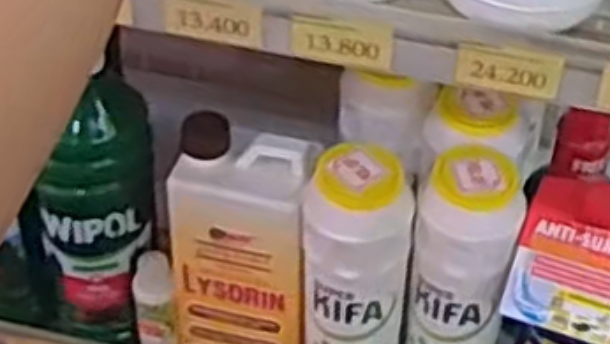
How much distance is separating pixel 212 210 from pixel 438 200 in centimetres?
14.9

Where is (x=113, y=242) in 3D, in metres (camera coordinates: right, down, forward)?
(-0.131, 0.048, 0.767)

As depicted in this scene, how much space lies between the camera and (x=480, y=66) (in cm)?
52.2

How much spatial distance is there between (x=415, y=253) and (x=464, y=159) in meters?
0.080

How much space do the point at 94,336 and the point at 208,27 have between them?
36.9 centimetres

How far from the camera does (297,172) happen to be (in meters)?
0.694

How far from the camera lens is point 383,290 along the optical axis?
697mm

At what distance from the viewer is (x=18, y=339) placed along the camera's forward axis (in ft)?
2.746

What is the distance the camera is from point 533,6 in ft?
1.626

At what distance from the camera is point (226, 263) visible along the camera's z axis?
0.730m

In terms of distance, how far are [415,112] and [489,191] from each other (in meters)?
0.102

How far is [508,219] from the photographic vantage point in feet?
2.143

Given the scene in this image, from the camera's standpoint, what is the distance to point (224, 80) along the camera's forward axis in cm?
110.2

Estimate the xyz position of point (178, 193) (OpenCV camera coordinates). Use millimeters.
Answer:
(-80, 13, 708)

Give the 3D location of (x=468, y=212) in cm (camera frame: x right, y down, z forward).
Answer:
(10.0, 2.5, 65.3)

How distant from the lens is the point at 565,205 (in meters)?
0.662
